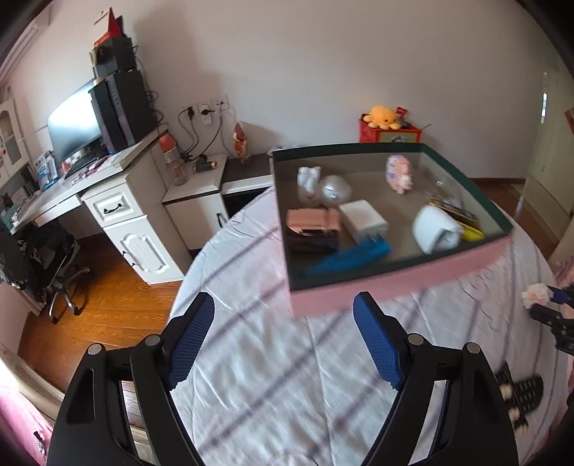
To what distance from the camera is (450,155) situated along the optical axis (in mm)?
1308

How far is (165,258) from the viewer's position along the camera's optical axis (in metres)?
0.996

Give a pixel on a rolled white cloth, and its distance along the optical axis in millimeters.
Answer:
[435,229], 191 millimeters

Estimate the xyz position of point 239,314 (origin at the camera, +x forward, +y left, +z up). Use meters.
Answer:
(0.197, 0.040, -0.074)

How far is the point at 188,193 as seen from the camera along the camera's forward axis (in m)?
0.954

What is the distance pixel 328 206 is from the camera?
27.0 centimetres

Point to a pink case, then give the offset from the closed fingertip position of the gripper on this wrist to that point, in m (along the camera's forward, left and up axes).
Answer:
[313, 219], offset (0.084, -0.031, 0.051)

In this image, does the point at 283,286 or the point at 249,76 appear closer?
the point at 283,286

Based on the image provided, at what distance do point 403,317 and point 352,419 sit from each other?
0.342ft

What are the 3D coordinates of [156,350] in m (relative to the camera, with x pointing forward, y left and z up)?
(0.063, 0.046, -0.042)

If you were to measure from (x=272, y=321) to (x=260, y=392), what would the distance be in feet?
0.222

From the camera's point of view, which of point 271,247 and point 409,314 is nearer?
point 409,314

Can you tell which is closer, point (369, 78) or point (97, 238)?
point (369, 78)

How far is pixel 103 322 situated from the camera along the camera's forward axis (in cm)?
94.9

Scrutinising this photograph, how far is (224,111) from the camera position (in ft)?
3.401

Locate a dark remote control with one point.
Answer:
[527, 394]

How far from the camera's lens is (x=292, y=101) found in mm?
1049

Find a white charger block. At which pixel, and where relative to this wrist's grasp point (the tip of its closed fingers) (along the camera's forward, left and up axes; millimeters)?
(363, 216), offset (109, -93, 57)

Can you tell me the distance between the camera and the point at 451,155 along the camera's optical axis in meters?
1.310

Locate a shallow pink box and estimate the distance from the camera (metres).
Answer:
[395, 287], 0.175 metres

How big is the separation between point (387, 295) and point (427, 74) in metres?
1.554

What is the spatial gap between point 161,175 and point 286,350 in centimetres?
106.0

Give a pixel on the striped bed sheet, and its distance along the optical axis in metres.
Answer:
[273, 376], 0.152 metres
